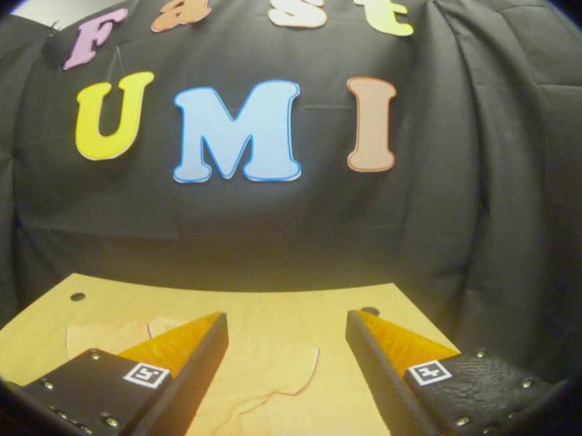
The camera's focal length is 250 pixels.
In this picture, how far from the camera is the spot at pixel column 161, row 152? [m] It's about 0.609 m away.
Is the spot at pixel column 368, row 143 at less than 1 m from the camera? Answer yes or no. Yes.
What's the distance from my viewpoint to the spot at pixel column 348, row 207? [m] Its depth is about 0.691 m.
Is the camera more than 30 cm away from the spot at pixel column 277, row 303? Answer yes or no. Yes.
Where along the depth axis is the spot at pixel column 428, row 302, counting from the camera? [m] 0.703 m, roughly.
